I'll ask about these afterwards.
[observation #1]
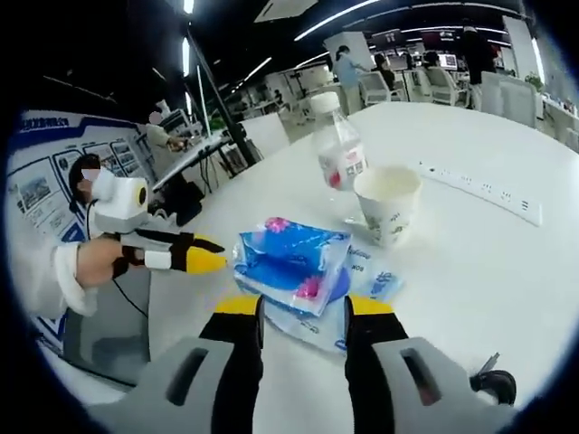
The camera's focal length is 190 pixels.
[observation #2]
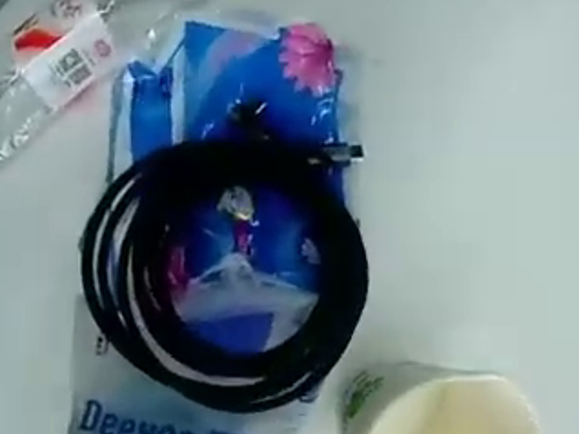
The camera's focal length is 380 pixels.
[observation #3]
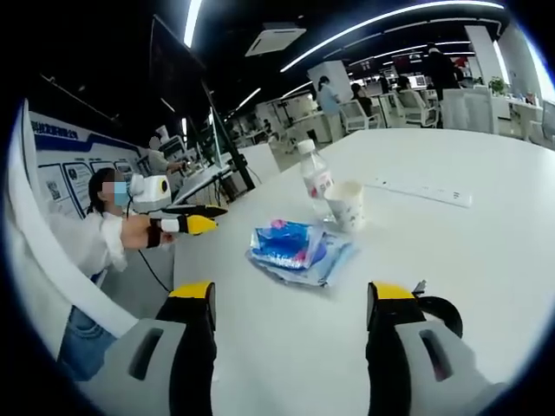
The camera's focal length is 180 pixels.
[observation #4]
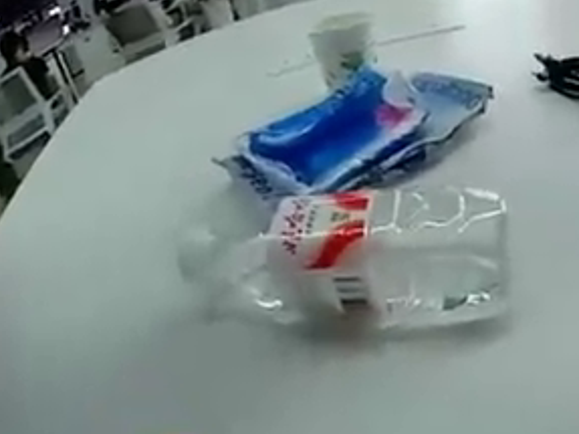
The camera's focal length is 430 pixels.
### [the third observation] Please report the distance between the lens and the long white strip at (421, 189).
34.5 centimeters from the camera.

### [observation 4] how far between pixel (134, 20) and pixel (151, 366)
I get 283.9 centimeters.

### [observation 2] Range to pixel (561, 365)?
About 16.7 centimeters.

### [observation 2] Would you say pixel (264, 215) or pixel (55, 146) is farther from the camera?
Pixel (55, 146) is more distant.

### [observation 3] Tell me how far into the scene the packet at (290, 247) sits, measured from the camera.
Looks like 32.9 centimeters.

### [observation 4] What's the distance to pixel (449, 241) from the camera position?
Estimated at 17.5 centimeters.

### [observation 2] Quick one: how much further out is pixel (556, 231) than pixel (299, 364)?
The gap is 5.5 centimeters.

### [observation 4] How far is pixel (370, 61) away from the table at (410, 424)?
34.0 centimeters or so.

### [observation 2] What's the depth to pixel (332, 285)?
It's about 14.8 centimeters away.

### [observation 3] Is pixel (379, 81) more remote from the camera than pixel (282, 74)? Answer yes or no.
No.

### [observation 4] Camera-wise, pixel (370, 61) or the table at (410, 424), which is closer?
Pretty sure it's the table at (410, 424).

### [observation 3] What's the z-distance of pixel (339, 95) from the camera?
I'd say 305.8 centimeters.

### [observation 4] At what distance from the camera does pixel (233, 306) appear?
Close to 24.8 centimeters.

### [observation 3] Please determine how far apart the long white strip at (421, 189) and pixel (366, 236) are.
19.5 centimeters or so.

